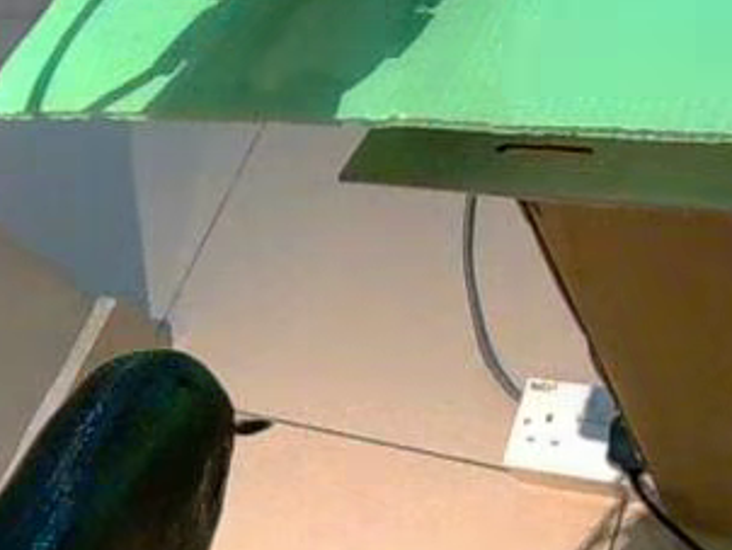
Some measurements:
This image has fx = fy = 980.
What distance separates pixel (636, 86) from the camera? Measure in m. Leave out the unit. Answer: 0.196
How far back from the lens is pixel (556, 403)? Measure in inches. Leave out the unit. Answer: 30.0
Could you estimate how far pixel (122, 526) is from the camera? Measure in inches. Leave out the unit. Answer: 2.9
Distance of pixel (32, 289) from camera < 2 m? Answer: yes
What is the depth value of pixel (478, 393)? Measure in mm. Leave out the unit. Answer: 822
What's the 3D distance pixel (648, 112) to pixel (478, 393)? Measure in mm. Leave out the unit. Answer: 646
